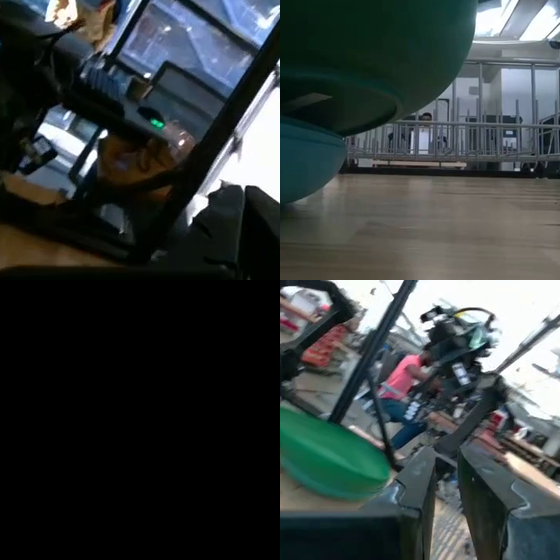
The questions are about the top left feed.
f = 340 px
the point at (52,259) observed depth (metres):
0.6
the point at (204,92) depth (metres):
1.9
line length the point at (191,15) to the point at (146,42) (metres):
0.4
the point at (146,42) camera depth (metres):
2.4
